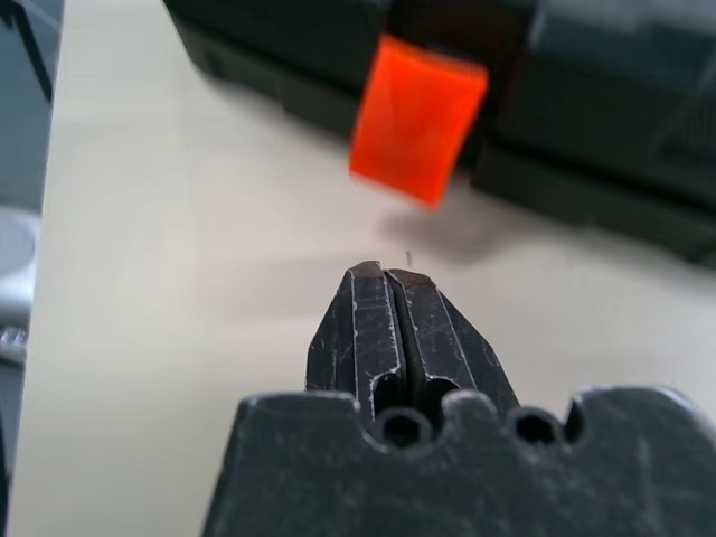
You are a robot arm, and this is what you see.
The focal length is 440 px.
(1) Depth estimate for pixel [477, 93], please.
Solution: around 11 cm
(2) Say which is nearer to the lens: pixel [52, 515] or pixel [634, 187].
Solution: pixel [52, 515]
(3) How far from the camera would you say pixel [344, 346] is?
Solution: around 7 cm
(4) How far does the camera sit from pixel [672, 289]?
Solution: around 14 cm
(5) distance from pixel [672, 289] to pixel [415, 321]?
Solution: around 11 cm
